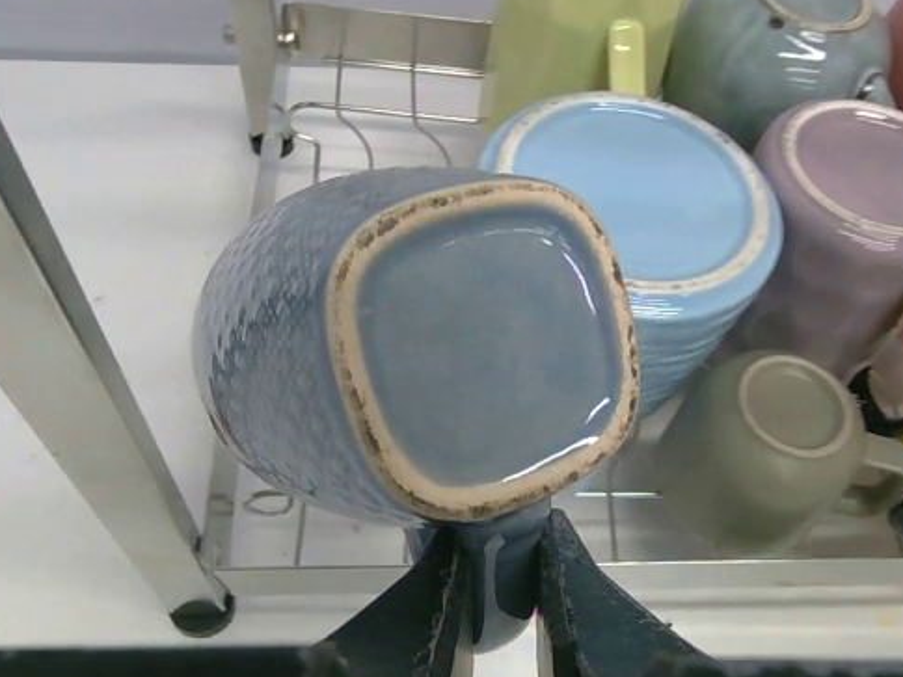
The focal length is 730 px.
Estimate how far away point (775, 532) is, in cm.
24.9
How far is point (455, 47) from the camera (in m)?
0.370
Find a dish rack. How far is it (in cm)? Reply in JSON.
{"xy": [334, 53], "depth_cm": 36.6}
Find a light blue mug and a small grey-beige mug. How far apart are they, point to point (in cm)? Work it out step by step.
Light blue mug: pixel (416, 350), depth: about 10.6 cm
Small grey-beige mug: pixel (768, 449), depth: about 23.2 cm
Gap in the image plane: about 9.6 cm
Depth gap = 23.2 - 10.6 = 12.6 cm
Straight-line distance = sqrt(gap in the image plane^2 + depth gap^2) = sqrt(9.6^2 + 12.6^2) = 15.8 cm
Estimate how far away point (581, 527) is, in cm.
31.5
